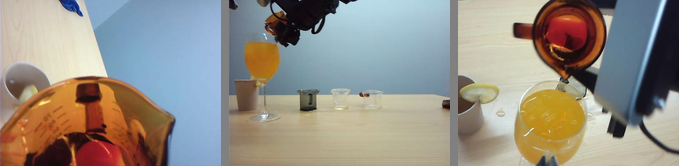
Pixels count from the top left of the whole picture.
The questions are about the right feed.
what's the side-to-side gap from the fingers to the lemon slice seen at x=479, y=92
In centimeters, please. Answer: Left: 12.0 centimeters.
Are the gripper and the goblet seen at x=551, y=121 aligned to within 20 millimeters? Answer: No.
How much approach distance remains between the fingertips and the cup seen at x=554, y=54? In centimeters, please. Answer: 9.0 centimeters.
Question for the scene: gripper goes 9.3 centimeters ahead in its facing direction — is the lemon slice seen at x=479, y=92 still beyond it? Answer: Yes.
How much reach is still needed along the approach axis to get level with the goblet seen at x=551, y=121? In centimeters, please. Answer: 7.8 centimeters.
